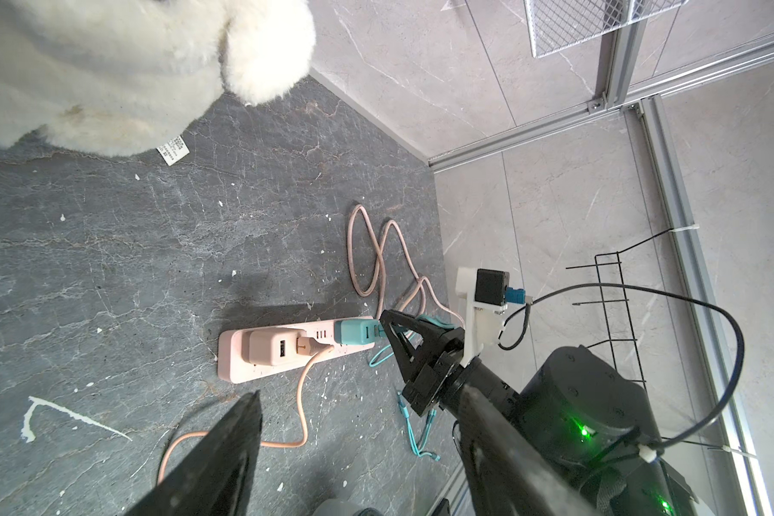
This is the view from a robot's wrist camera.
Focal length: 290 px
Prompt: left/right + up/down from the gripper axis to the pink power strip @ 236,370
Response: Move 11.1 cm left and 12.1 cm down.

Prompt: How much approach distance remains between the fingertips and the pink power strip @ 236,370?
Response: Around 12.2 cm to go.

